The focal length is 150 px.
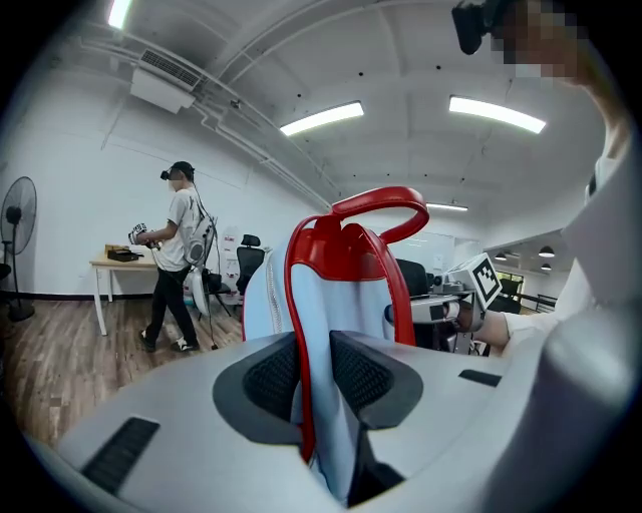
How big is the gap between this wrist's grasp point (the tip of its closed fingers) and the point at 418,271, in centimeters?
48.7

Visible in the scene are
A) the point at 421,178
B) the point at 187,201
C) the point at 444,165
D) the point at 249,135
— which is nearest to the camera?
the point at 187,201

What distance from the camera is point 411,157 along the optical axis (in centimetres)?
313.0

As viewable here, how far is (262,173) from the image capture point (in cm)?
328.7

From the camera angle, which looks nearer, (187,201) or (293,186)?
(187,201)

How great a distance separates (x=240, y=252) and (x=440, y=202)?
693.2 centimetres

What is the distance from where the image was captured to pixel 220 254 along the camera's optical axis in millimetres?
2585

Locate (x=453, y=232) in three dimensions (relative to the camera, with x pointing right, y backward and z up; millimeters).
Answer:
(4618, -4196, 805)

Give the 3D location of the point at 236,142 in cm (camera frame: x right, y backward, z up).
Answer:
(-148.9, -211.2, 202.3)

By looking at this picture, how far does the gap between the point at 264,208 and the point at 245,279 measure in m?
2.112

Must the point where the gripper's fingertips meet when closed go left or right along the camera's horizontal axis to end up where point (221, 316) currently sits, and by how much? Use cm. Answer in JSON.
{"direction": "left", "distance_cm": 147.9}

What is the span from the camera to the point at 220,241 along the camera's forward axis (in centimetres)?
260.9

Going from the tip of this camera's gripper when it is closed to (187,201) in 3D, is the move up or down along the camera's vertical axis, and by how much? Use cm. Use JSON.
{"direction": "up", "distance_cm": 44.2}

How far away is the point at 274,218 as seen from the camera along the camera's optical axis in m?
3.844

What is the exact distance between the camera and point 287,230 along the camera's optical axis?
14.224 feet

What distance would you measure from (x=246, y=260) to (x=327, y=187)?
4.374m

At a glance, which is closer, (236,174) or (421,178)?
(236,174)

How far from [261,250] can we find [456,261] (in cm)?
582.4

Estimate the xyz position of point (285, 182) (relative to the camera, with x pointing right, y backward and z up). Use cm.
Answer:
(-99.1, -402.1, 210.4)

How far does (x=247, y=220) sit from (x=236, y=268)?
1110 millimetres

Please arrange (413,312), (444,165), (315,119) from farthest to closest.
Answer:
(444,165), (315,119), (413,312)

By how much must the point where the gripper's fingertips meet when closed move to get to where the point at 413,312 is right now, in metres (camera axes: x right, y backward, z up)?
(0.108, -0.054, -0.016)

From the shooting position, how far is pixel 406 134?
2448 millimetres

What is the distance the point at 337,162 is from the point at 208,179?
3.524 metres

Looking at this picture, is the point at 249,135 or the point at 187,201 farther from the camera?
the point at 249,135

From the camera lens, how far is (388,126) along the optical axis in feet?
7.815

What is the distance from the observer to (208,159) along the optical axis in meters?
2.142
